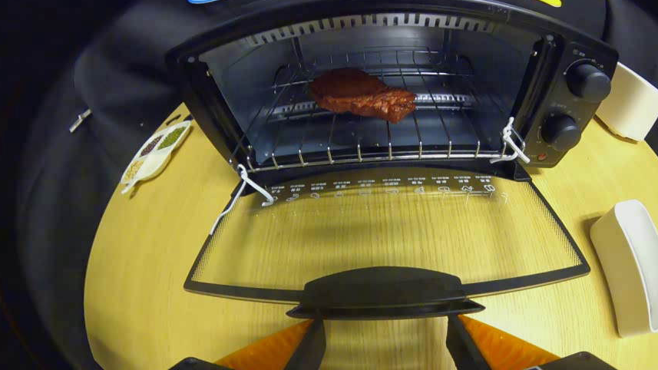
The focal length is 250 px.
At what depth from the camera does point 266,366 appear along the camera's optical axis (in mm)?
79

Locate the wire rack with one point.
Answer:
[361, 141]

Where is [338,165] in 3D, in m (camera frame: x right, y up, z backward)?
(0.008, 0.020, -0.218)

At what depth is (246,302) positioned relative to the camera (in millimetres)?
188

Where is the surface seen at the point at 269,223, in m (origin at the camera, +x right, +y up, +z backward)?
(-0.057, -0.040, -0.234)

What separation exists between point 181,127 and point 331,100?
0.364m

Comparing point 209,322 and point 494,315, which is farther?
point 209,322

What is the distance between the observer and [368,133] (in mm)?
254

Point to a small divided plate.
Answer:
(155, 150)

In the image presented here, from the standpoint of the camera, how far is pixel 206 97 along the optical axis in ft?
0.532

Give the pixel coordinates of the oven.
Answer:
(391, 87)

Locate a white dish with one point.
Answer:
(636,268)

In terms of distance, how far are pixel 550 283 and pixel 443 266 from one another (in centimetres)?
10.1

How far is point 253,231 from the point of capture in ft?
0.764

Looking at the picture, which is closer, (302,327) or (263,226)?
(302,327)

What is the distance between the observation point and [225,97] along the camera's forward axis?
0.588 ft

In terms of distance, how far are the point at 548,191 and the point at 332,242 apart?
0.230m

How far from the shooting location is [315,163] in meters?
0.219

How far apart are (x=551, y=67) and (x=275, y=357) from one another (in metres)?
0.262

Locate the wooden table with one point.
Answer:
[146, 279]

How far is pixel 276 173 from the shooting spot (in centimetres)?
24.1

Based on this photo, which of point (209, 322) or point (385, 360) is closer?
point (385, 360)
